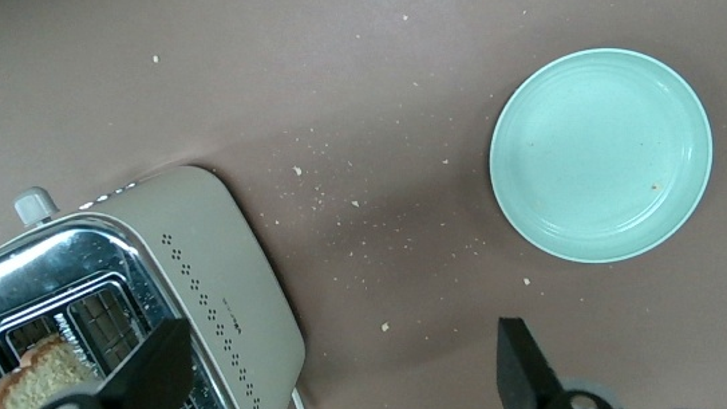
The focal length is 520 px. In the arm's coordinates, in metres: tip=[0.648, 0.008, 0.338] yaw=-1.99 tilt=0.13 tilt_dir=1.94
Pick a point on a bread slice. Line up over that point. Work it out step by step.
Bread slice: at (51, 368)
Spot straight below the gripper: (401, 132)
Offset right in the image: about -0.233 m
Offset up in the image: about -0.130 m
Image right, in the arm's axes = (cos(yaw), sin(yaw)) = (cos(-1.99), sin(-1.99)) = (-0.407, -0.913)
Image up, in the arm's axes = (-sin(yaw), cos(yaw)) = (0.913, -0.407)
Move = offset right * image right + offset up * image up = -0.233 * (-0.407, -0.913) + (-0.130) * (0.913, -0.407) = (-0.024, 0.266) m
Goal = tip + move = (0.648, 0.008) + (-0.024, 0.266) = (0.624, 0.274) m
Length of the move = sqrt((-0.024)^2 + 0.266^2) = 0.267 m
Lined up before the move (within 0.02 m)? 0.267 >= 0.02, so no
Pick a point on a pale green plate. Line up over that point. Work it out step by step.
Pale green plate: at (603, 142)
Spot straight below the gripper: (401, 132)
Offset right in the image: about 0.189 m
Offset up in the image: about -0.009 m
Image right, in the arm's axes = (cos(yaw), sin(yaw)) = (cos(-1.99), sin(-1.99)) = (-0.407, -0.913)
Image up, in the arm's axes = (-sin(yaw), cos(yaw)) = (0.913, -0.407)
Move = offset right * image right + offset up * image up = 0.189 * (-0.407, -0.913) + (-0.009) * (0.913, -0.407) = (-0.085, -0.169) m
Goal = tip + move = (0.648, 0.008) + (-0.085, -0.169) = (0.563, -0.161) m
Length of the move = sqrt((-0.085)^2 + (-0.169)^2) = 0.189 m
Lined up before the move (within 0.02 m)? 0.189 >= 0.02, so no
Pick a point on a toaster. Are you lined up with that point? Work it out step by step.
Toaster: at (165, 247)
Spot straight below the gripper: (401, 132)
Offset right in the image: about -0.162 m
Offset up in the image: about -0.055 m
Image right, in the arm's axes = (cos(yaw), sin(yaw)) = (cos(-1.99), sin(-1.99)) = (-0.407, -0.913)
Image up, in the arm's axes = (-sin(yaw), cos(yaw)) = (0.913, -0.407)
Move = offset right * image right + offset up * image up = -0.162 * (-0.407, -0.913) + (-0.055) * (0.913, -0.407) = (0.016, 0.170) m
Goal = tip + move = (0.648, 0.008) + (0.016, 0.170) = (0.664, 0.178) m
Length of the move = sqrt(0.016^2 + 0.170^2) = 0.171 m
Lined up (within 0.02 m)? 0.171 >= 0.02, so no
